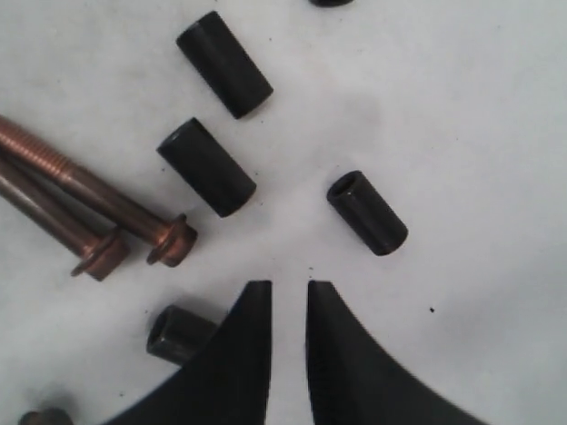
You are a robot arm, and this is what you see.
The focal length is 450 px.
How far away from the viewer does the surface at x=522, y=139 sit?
About 21.7 centimeters.
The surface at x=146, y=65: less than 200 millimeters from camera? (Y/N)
Y
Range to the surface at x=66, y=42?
Somewhere near 14.3 centimeters.
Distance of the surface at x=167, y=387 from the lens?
Approximately 7.2 centimeters.
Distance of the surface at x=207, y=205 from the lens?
About 16.7 centimeters.
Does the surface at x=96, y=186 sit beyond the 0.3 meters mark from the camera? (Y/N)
N
